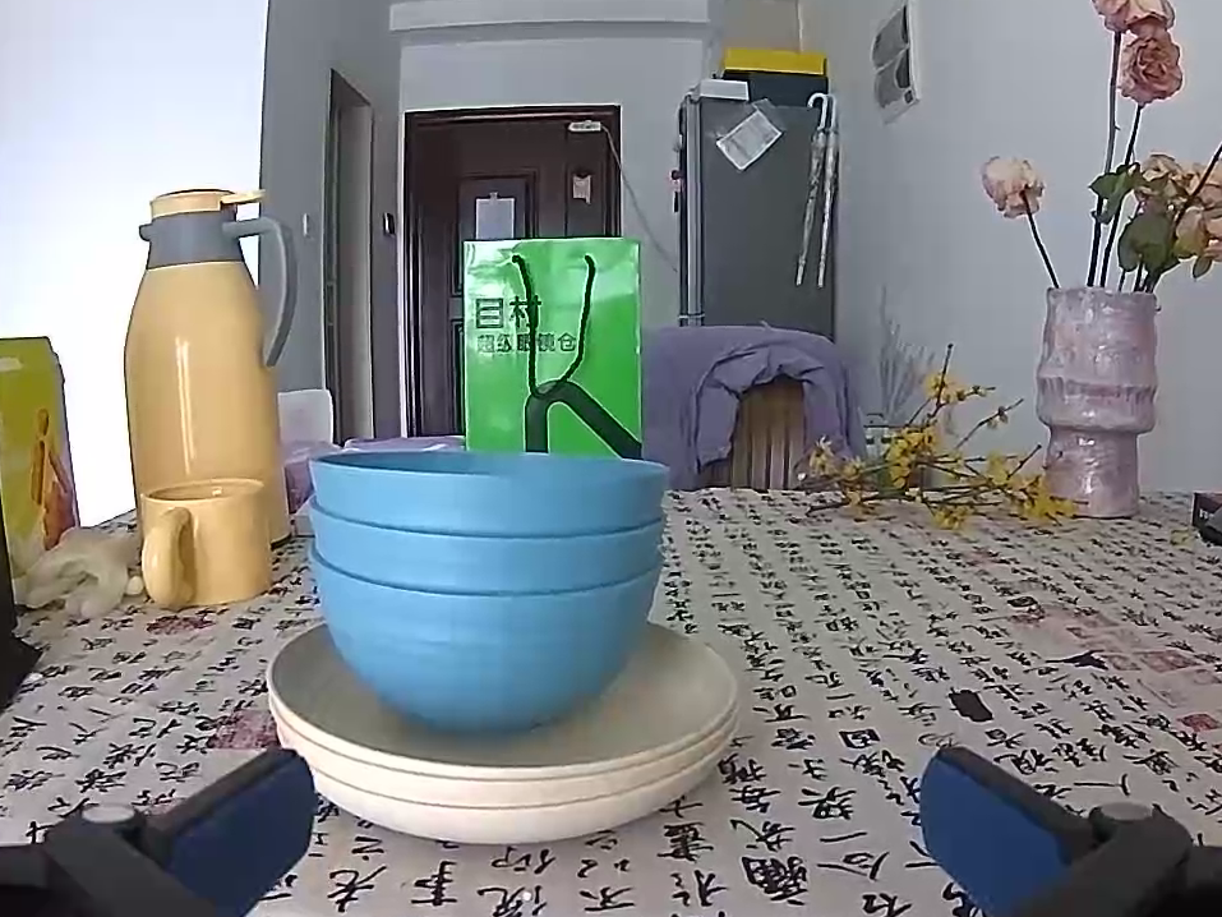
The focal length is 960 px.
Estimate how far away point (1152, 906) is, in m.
0.076
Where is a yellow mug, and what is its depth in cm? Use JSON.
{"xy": [202, 533], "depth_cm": 61.8}
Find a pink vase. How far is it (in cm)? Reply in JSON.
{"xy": [1096, 377], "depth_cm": 89.1}
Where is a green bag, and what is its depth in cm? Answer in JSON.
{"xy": [549, 308], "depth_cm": 90.3}
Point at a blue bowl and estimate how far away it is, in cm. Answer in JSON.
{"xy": [450, 660], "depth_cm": 34.3}
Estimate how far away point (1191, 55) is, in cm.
111.7
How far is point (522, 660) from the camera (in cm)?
34.8
